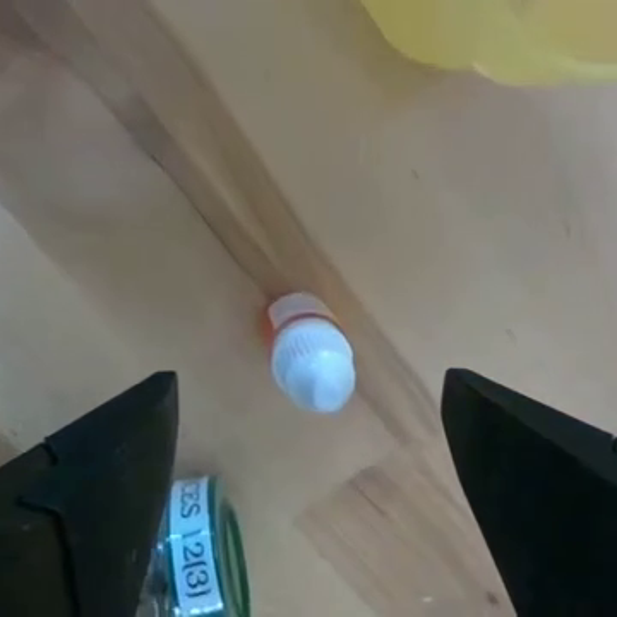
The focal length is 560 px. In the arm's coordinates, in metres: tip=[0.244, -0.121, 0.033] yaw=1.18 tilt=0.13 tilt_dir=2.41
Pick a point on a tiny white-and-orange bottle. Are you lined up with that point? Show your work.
Tiny white-and-orange bottle: pixel (311, 345)
Where the gripper would land: (321, 395)
Error right in the image ≈ -0.003 m
Error up in the image ≈ 0.009 m
Image right, in the arm's axes = (cos(yaw), sin(yaw)) = (cos(1.18), sin(1.18)) = (0.381, 0.925)
Image up, in the arm's axes = (-sin(yaw), cos(yaw)) = (-0.925, 0.381)
Move = error right × image right + error up × image up = -0.003 × (0.381, 0.925) + 0.009 × (-0.925, 0.381) = (-0.009, 0.001) m
Target = tip + move = (0.244, -0.121) + (-0.009, 0.001) = (0.235, -0.120) m
Length of the move = √((-0.009)² + 0.001²) = 0.009 m
Lined up (within 0.02 m)? 0.009 < 0.02, so yes
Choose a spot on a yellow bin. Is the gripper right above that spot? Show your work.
Yellow bin: pixel (532, 41)
Where the gripper would land: (321, 395)
Error right in the image ≈ 0.026 m
Error up in the image ≈ 0.061 m
Image right, in the arm's axes = (cos(yaw), sin(yaw)) = (cos(1.18), sin(1.18)) = (0.381, 0.925)
Image up, in the arm's axes = (-sin(yaw), cos(yaw)) = (-0.925, 0.381)
Move = error right × image right + error up × image up = 0.026 × (0.381, 0.925) + 0.061 × (-0.925, 0.381) = (-0.047, 0.047) m
Target = tip + move = (0.244, -0.121) + (-0.047, 0.047) = (0.197, -0.074) m
Length of the move = √((-0.047)² + 0.047²) = 0.066 m
Lined up (within 0.02 m)? 0.066 ≥ 0.02, so no
